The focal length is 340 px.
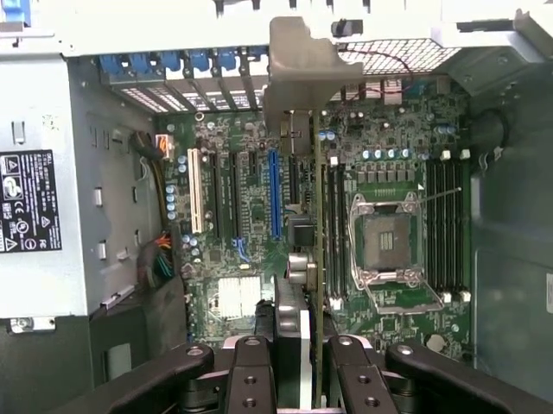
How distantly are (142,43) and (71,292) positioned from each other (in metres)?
0.163

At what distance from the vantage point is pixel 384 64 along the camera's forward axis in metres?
0.285

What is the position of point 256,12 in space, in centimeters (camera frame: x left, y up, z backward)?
(2.1, 21.5, -36.5)

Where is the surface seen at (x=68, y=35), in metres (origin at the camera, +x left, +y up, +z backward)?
(0.126, 0.107, -0.205)

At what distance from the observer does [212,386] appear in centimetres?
9.5

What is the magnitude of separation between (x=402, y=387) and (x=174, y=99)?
0.932 ft

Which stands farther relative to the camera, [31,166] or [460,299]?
[460,299]

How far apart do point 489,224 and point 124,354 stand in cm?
34.1

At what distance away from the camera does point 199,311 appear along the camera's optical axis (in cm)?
36.6

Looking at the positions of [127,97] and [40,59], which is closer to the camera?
[40,59]

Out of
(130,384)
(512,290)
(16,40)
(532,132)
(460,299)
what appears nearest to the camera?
(130,384)

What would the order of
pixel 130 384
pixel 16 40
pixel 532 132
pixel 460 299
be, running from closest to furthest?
pixel 130 384
pixel 16 40
pixel 532 132
pixel 460 299

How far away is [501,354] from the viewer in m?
0.318

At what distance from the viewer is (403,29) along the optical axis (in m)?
0.202

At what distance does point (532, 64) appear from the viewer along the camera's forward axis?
22.3cm

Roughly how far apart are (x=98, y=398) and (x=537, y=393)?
333 millimetres

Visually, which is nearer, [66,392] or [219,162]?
[66,392]

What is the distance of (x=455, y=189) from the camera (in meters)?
0.354

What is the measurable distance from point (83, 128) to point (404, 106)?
296mm

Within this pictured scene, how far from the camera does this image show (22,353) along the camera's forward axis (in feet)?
0.720

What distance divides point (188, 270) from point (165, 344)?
0.296 feet

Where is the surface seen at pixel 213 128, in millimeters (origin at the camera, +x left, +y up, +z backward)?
(64, 86, -355)

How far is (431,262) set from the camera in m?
0.360
